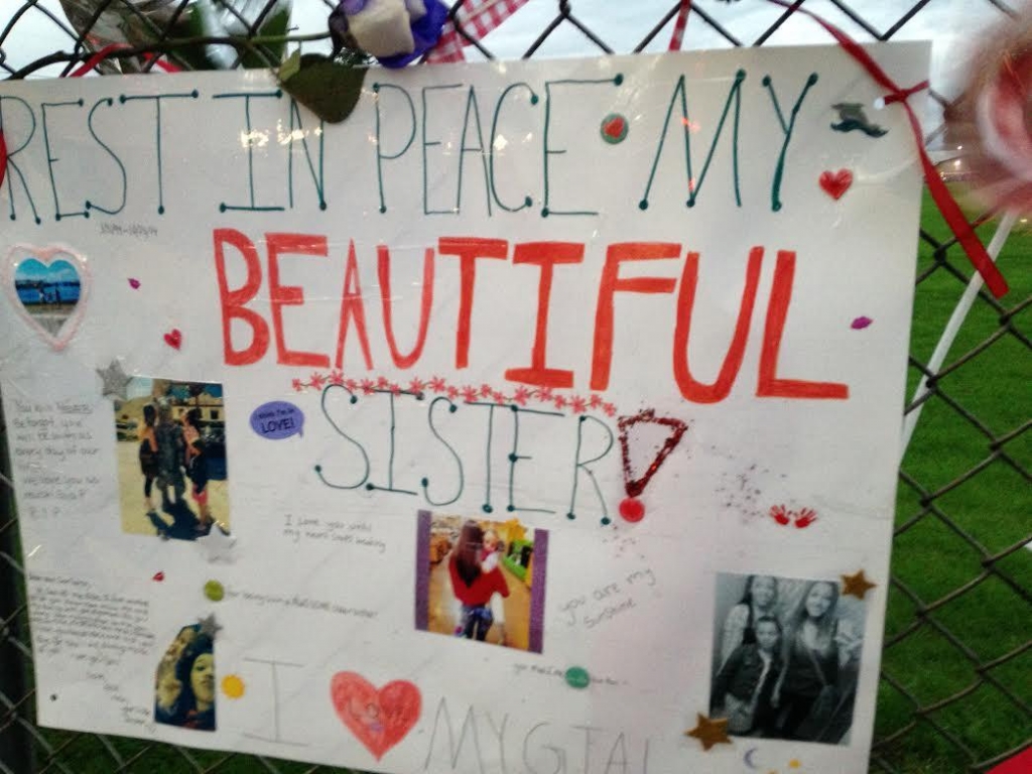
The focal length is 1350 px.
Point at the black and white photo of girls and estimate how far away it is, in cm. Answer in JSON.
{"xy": [784, 657], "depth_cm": 99.9}
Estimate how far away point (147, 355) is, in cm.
110.1
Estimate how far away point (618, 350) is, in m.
0.984
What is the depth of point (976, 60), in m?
0.892
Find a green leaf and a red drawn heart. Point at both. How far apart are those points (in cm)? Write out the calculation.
Green leaf: pixel (324, 86), depth ~ 101.1 cm
Red drawn heart: pixel (376, 710), depth ~ 109.5 cm
Gap across the image ~ 48.8 cm
Depth gap = 109.5 - 101.1 = 8.4 cm
Distance = sqrt(gap across the image**2 + depth gap**2) = sqrt(48.8**2 + 8.4**2) = 49.5 cm
